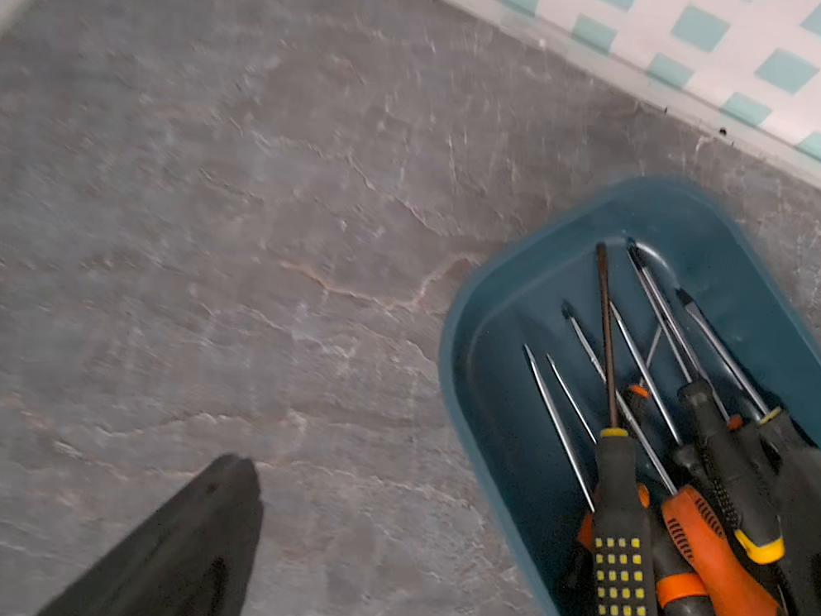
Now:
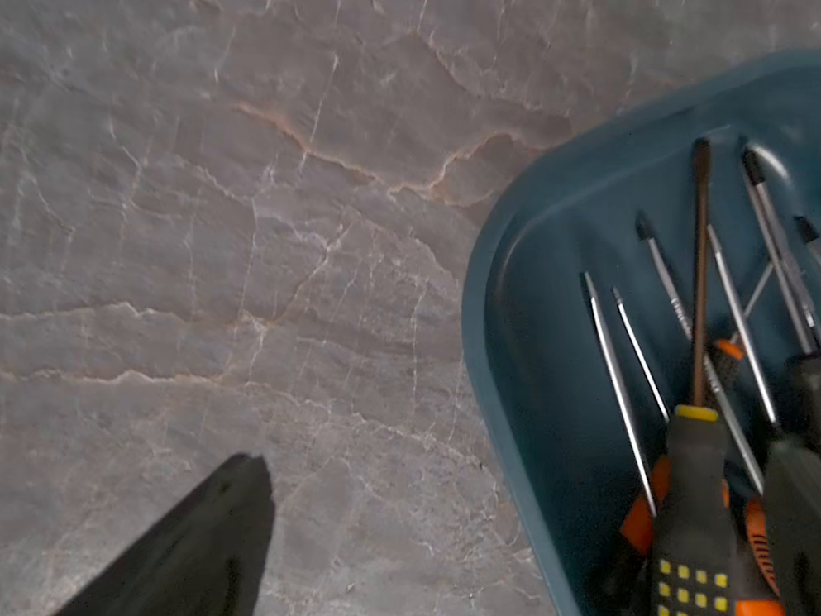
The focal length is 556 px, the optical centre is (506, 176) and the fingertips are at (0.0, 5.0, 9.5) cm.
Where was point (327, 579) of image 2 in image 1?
[361, 611]
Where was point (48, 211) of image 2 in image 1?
[151, 354]
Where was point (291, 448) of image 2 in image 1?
[328, 509]
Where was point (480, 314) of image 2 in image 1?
[451, 382]
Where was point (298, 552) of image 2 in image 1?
[337, 591]
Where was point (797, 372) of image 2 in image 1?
[683, 397]
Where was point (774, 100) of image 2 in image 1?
[637, 211]
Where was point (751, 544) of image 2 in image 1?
[668, 528]
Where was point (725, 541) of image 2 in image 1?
[638, 517]
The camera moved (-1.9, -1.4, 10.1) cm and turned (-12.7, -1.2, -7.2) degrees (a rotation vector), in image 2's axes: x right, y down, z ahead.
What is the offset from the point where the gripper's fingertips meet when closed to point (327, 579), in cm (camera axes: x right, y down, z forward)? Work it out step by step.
Same point in image 1: (361, 611)
Lens distortion: small
Corrected for the turn = (361, 611) rotated by (12.7, 1.2, 7.2) degrees = (351, 421)
Parallax in y = 421 − 579 = -158 px
Pixels from centre = 421 − 176 = 245 px
Depth = (focal length × move down − pixels from centre × move ahead) ÷ parallax = (556 × (-1.4) − 245 × 10.1) ÷ (-158) = (-778.4 − 2474.5) ÷ (-158) = -3252.9 ÷ (-158) = 20.6 cm
Right of the camera ≈ -6.6 cm
Down from the camera ≈ 14.0 cm
Offset = (right, down, depth) − fingertips = (-6.6, 14.0, 20.6) − (0.0, 5.0, 9.5) = (-6.6, 9.0, 11.1) cm
Would the fingertips close on that exact spot? no
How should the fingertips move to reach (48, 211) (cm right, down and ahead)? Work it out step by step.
Same point in image 1: (151, 354)
Lens distortion: small
Corrected for the turn = (151, 354) rotated by (12.7, 1.2, 7.2) degrees = (168, 182)
Parallax in x = 168 − 48 = 120 px
Pixels from centre = 168 − 506 = -338 px
Depth = (focal length × move right − pixels from centre × move ahead) ÷ parallax = (556 × (-1.9) − (-338) × 10.1) ÷ 120 = (-1056.4 − (-3413.8)) ÷ 120 = 2357.4 ÷ 120 = 19.6 cm
Right of the camera = (x − centre x) × depth ÷ focal length = (48 − 506) × 19.6 ÷ 556 = -16.1 cm
Down from the camera = (y − centre y) × depth ÷ focal length = (211 − 176) × 19.6 ÷ 556 = 1.2 cm
Offset = (right, down, depth) − fingertips = (-16.1, 1.2, 19.6) − (0.0, 5.0, 9.5) = (-16.1, -3.8, 10.1) cm
Would the fingertips close on that exact spot? no
